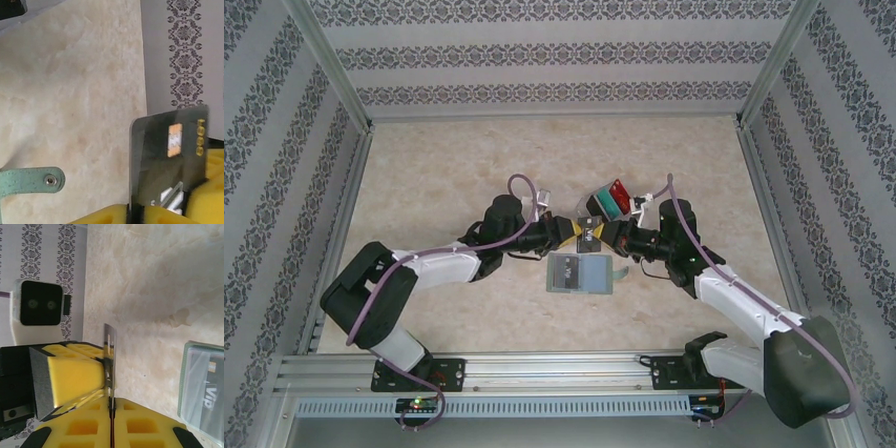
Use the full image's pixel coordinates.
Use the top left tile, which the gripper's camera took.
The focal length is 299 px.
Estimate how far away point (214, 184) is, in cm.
12.6
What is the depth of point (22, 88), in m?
0.261
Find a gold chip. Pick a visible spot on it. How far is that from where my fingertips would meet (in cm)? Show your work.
Where the fingertips would meet: pixel (136, 220), depth ≈ 9.4 cm
Gold chip: pixel (171, 152), depth ≈ 10.4 cm
Ahead = object depth - fingertip depth = 10.4 - 9.4 = 1.0 cm
Right of the fingertips ≈ 1.2 cm
Down from the fingertips ≈ -2.0 cm
Distance = sqrt(ahead^2 + right^2 + down^2) = sqrt(1.0^2 + 1.2^2 + (-2.0)^2) = 2.5 cm
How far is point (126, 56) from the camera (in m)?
0.503
